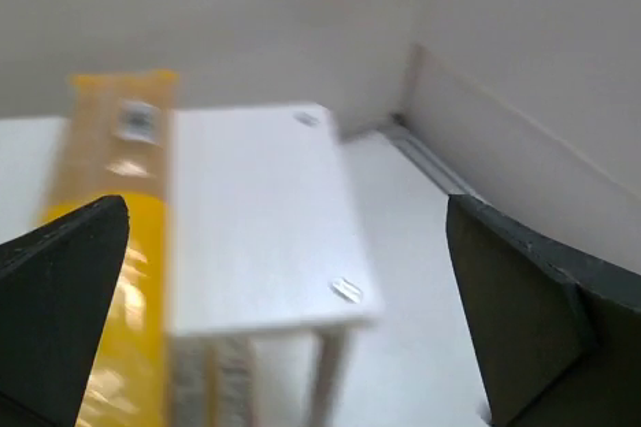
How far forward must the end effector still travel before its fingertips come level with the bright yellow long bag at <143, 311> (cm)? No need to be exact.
Approximately 3 cm.
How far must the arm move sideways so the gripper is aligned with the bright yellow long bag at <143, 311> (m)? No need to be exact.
From here, 0.08 m to the left.
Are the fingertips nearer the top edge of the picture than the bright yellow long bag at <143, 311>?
Yes.
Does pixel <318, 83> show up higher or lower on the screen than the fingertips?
Pixel <318, 83> is higher in the photo.
